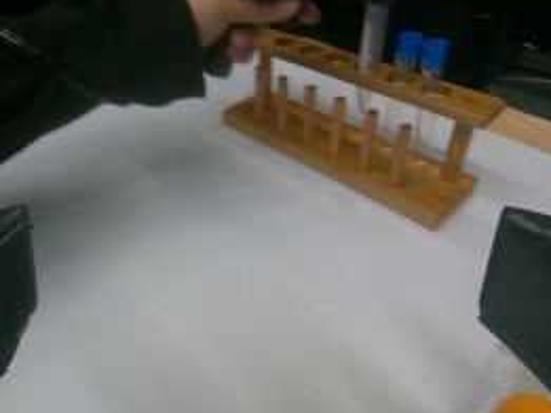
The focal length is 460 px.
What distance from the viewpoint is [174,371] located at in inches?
10.82

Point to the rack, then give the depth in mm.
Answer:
(366, 144), 384 mm

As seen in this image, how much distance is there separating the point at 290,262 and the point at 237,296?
0.162 ft

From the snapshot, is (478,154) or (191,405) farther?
(478,154)

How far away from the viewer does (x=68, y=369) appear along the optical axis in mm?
271

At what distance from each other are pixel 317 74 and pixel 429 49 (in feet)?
0.785

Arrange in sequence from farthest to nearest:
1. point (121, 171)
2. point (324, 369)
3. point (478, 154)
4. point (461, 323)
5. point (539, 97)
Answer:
point (539, 97)
point (478, 154)
point (121, 171)
point (461, 323)
point (324, 369)

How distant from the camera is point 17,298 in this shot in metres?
0.076

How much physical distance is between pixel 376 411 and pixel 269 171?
0.746ft

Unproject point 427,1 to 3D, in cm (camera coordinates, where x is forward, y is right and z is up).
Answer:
(146.5, 45.8, 63.1)

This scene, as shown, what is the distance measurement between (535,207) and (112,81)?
342mm

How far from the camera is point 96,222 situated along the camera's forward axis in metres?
0.370

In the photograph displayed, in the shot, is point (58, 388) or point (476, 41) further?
point (476, 41)

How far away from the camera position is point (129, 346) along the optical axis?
285 mm

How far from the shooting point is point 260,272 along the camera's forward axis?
1.105 ft

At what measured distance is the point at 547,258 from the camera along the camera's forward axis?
79mm

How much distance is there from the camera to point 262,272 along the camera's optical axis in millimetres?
337

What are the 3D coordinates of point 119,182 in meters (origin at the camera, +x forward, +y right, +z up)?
(0.410, -0.145, 0.022)
